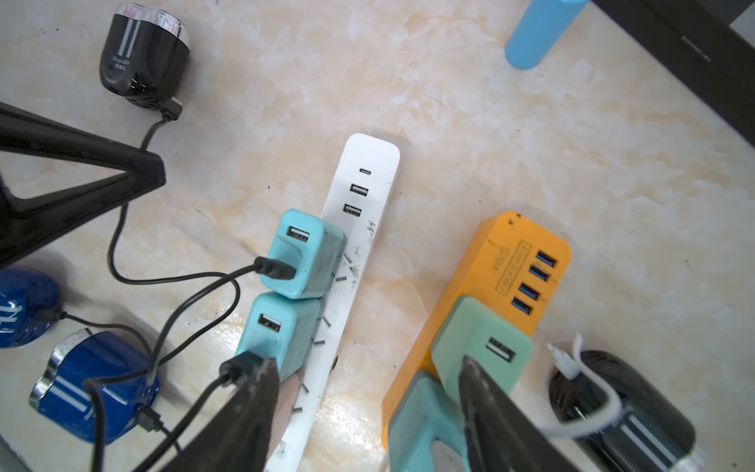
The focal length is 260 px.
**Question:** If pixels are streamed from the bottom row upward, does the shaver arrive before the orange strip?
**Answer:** No.

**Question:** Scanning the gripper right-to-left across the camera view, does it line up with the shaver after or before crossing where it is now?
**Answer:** After.

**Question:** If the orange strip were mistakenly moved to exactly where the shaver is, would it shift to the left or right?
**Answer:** Left.

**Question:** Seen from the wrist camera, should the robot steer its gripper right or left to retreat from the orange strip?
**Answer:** Left.

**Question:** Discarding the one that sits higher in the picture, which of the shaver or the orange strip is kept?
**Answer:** The orange strip.

